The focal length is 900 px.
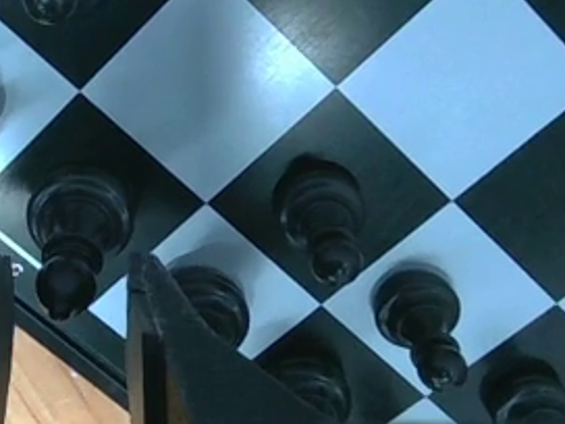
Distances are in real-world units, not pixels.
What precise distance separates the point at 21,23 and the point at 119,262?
4.9 centimetres

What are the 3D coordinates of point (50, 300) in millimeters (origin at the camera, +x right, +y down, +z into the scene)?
(-40, 15, 151)

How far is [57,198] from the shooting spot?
157 mm

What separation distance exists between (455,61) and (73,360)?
0.305 feet

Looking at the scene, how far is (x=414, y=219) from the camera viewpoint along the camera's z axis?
0.173 metres

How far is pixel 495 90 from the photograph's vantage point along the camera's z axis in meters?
0.163

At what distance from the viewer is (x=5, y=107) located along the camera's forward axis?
0.153m

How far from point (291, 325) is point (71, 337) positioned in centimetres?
4.4

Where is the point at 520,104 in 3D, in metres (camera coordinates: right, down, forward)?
(0.040, -0.019, 0.165)

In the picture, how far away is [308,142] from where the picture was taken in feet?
0.535

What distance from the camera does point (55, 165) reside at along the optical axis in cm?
15.9

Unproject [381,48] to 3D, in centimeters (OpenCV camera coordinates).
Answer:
(1.6, -2.8, 15.7)

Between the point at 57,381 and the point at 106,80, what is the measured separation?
0.082m

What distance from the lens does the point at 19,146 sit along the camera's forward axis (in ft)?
0.513

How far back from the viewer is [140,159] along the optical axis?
161 millimetres

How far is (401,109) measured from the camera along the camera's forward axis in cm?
16.2
